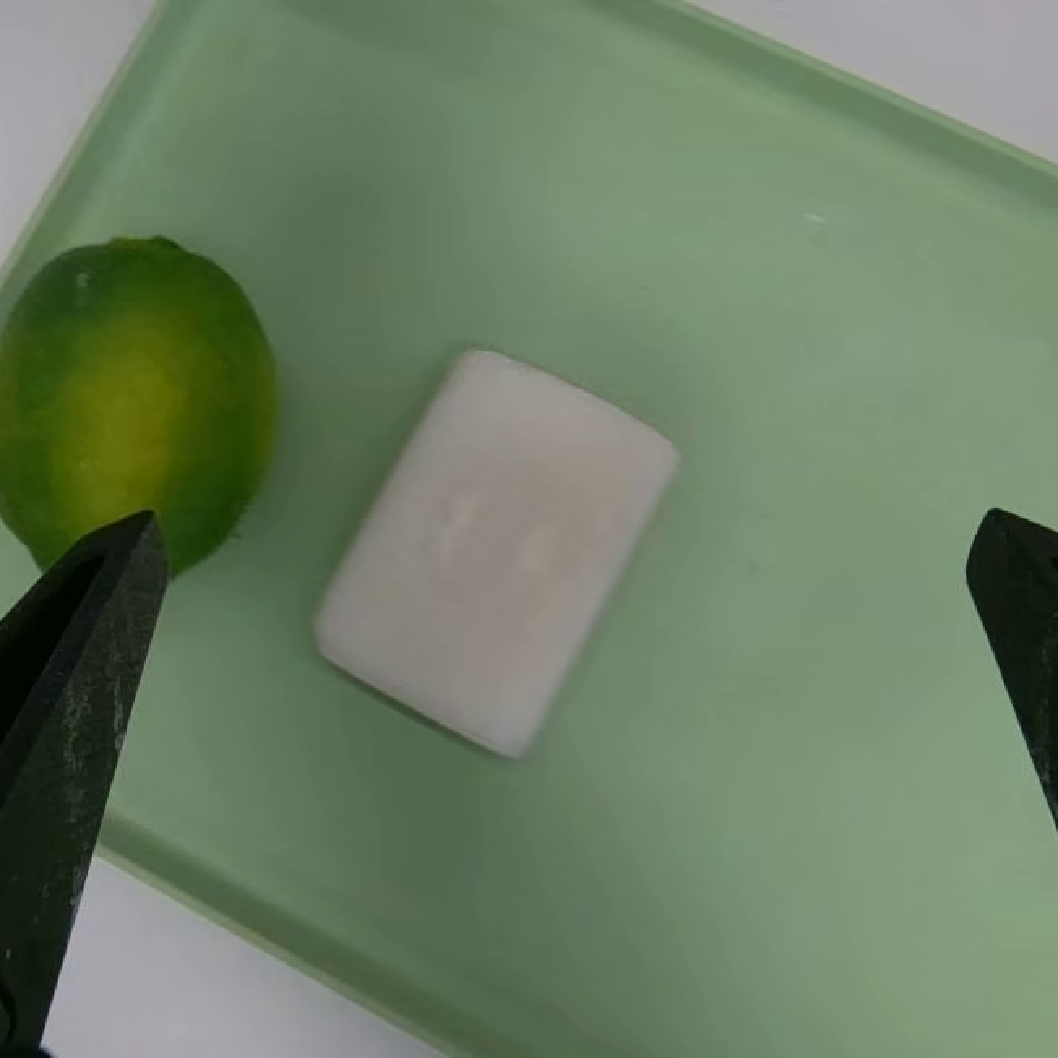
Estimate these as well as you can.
The white soap bar less wide than 0.02m? (Y/N)
Answer:
N.
